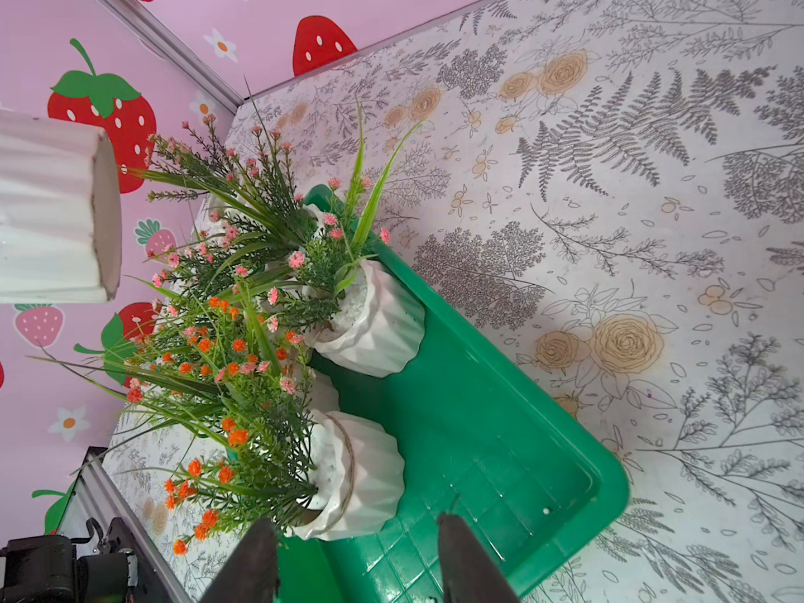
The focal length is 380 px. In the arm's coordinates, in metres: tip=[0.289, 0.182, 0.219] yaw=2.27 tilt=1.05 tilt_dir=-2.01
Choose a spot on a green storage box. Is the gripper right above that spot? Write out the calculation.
Green storage box: at (503, 464)
Going straight down, the gripper lands at: (543, 531)
Gap right in the picture ≈ -0.018 m
Gap up in the picture ≈ 0.040 m
Picture right, in the arm's axes = (cos(yaw), sin(yaw)) = (cos(2.27), sin(2.27)) = (-0.644, 0.765)
Picture up, in the arm's axes = (-sin(yaw), cos(yaw)) = (-0.765, -0.644)
Move = gap right × picture right + gap up × picture up = -0.018 × (-0.644, 0.765) + 0.040 × (-0.765, -0.644) = (-0.019, -0.040) m
Goal = tip + move = (0.289, 0.182) + (-0.019, -0.040) = (0.270, 0.142) m
Distance to move = √((-0.019)² + (-0.040)²) = 0.044 m
Lined up (within 0.02 m)? 0.044 ≥ 0.02, so no
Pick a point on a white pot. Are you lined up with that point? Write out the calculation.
White pot: at (373, 347)
Going straight down, the gripper lands at: (543, 531)
Gap right in the picture ≈ -0.092 m
Gap up in the picture ≈ 0.123 m
Picture right, in the arm's axes = (cos(yaw), sin(yaw)) = (cos(2.27), sin(2.27)) = (-0.644, 0.765)
Picture up, in the arm's axes = (-sin(yaw), cos(yaw)) = (-0.765, -0.644)
Move = gap right × picture right + gap up × picture up = -0.092 × (-0.644, 0.765) + 0.123 × (-0.765, -0.644) = (-0.035, -0.150) m
Goal = tip + move = (0.289, 0.182) + (-0.035, -0.150) = (0.254, 0.032) m
Distance to move = √((-0.035)² + (-0.150)²) = 0.154 m
Lined up (within 0.02 m)? 0.154 ≥ 0.02, so no
